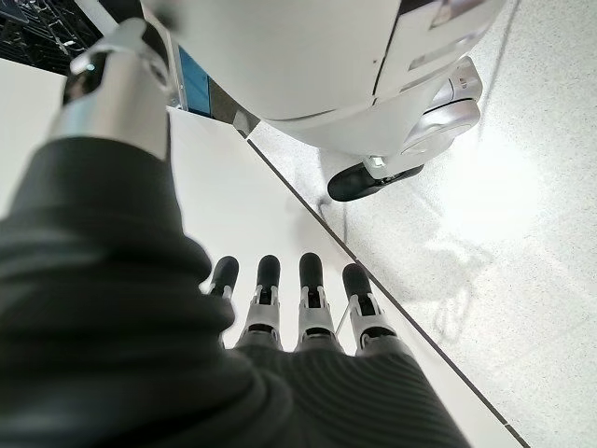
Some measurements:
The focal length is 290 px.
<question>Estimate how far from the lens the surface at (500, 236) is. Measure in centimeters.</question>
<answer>The camera is 51.3 cm from the surface at (500, 236).</answer>
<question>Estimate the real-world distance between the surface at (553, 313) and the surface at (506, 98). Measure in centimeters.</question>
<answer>It comes to 35.9 cm.</answer>
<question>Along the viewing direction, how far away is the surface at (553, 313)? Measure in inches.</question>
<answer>I'd estimate 19.3 in.</answer>
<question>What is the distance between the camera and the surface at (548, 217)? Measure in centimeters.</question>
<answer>About 48.1 cm.</answer>
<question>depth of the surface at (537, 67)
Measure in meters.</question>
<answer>It's about 0.469 m away.</answer>
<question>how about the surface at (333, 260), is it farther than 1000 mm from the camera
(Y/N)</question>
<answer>N.</answer>
